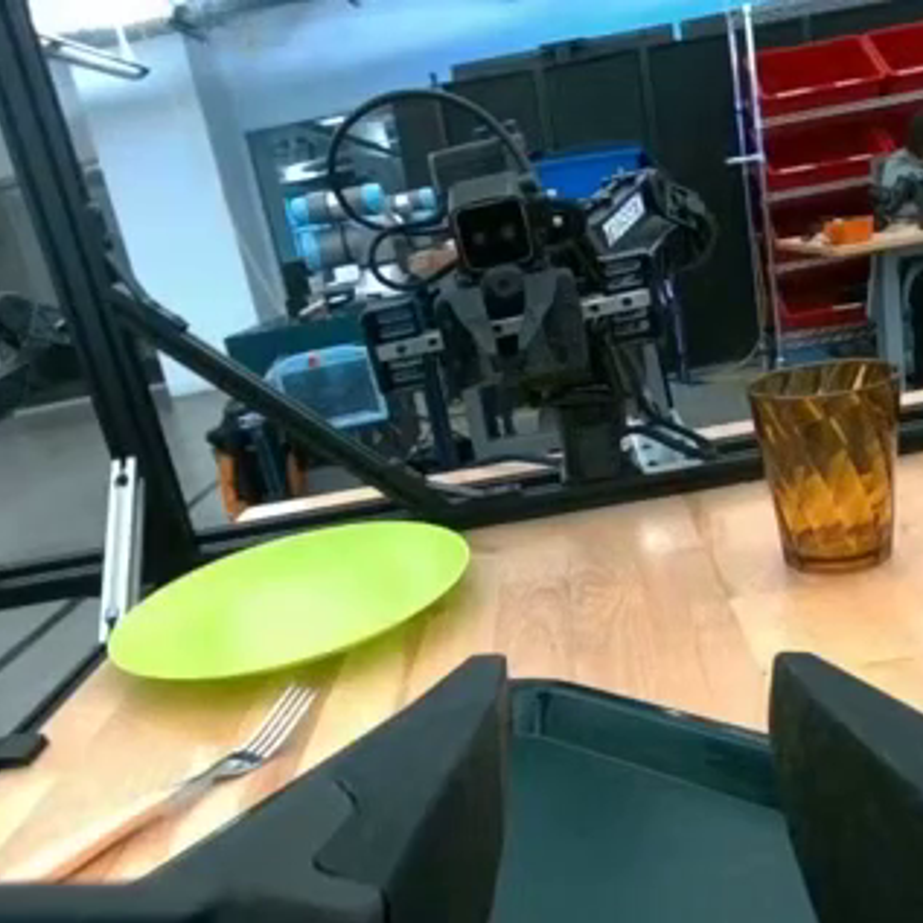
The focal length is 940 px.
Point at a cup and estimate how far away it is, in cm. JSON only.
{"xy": [822, 406], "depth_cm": 50.0}
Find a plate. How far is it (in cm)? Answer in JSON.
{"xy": [298, 598], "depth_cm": 64.6}
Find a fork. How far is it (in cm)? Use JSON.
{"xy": [71, 854], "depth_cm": 39.7}
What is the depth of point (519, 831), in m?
0.357
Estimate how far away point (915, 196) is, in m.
2.895
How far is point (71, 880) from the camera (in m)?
0.392
